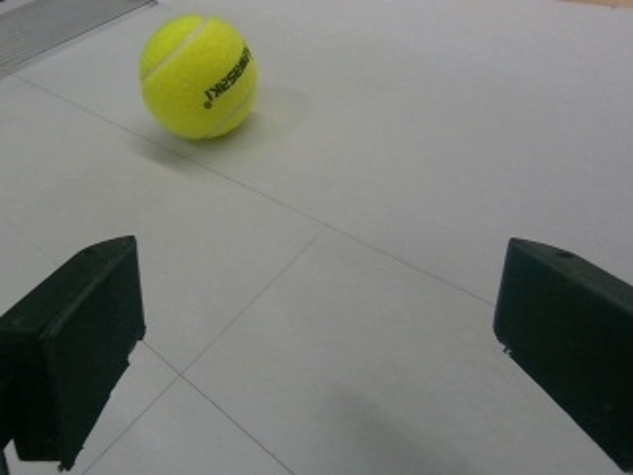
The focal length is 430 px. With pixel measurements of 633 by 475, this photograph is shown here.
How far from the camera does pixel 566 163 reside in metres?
0.227

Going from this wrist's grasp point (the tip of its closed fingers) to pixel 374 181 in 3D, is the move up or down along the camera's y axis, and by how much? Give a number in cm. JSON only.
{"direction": "up", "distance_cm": 3.5}

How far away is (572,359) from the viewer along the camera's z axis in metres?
0.078

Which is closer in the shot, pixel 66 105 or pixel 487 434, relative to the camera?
pixel 487 434

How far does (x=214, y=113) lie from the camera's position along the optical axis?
0.742ft

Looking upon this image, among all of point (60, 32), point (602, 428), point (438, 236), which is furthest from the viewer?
point (60, 32)

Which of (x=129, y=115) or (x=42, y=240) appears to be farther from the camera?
(x=129, y=115)

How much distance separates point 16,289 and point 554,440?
0.220 meters

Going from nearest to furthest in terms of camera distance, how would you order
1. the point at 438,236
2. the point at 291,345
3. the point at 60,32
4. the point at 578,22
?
the point at 291,345, the point at 438,236, the point at 578,22, the point at 60,32

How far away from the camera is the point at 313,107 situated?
27.5cm

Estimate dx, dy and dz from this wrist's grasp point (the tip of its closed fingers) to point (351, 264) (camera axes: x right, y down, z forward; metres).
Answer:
(0.016, 0.005, 0.076)

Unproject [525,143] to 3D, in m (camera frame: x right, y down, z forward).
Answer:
(0.111, -0.050, 0.240)

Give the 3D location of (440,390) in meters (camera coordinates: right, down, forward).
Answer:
(0.041, 0.052, 0.150)

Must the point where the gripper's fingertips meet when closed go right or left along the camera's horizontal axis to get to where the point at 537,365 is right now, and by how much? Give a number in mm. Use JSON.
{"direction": "right", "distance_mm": 44}

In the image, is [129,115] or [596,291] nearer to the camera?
[596,291]

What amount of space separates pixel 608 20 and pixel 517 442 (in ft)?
1.092

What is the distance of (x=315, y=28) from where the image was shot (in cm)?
36.0

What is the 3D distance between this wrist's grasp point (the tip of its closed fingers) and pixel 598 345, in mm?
62

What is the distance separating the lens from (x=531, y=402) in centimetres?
14.7

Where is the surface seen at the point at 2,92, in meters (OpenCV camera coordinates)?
(-0.252, -0.117, 0.322)

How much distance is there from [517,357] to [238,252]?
5.13 inches

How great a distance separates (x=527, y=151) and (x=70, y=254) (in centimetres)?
23.9

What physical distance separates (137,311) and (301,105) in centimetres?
21.8

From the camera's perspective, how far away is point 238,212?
0.214 meters

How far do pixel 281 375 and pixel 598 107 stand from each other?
0.236 meters

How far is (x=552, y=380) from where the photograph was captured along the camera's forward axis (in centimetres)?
8.4

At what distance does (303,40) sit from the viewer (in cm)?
34.5
